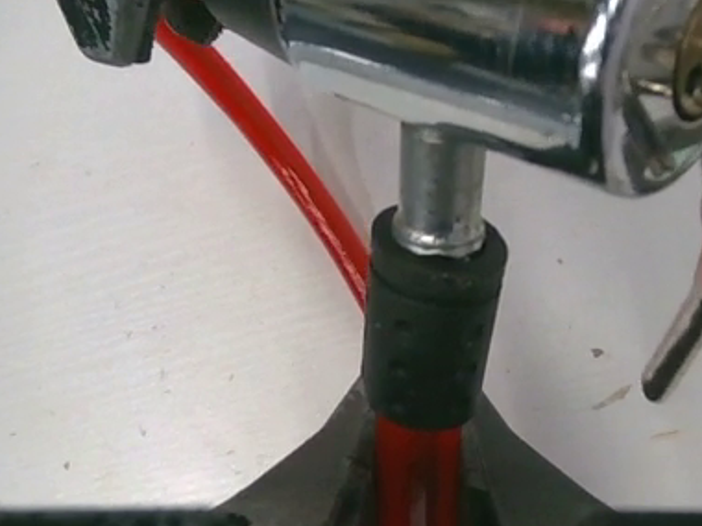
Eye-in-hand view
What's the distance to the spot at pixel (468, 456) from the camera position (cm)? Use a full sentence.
The distance from the camera to the spot at pixel (468, 456) is 9.6 centimetres.
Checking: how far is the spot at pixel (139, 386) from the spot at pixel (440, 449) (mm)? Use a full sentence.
A straight line from the spot at pixel (139, 386) to the spot at pixel (440, 449) would be 191 millimetres long.
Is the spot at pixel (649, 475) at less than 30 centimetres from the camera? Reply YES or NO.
YES
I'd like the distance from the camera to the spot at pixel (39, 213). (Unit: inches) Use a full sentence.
The estimated depth of the spot at pixel (39, 213) from the camera is 11.4 inches.
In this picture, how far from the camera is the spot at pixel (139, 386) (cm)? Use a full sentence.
The distance between the lens and the spot at pixel (139, 386) is 26.4 centimetres.
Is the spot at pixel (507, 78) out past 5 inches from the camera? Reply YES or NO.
NO
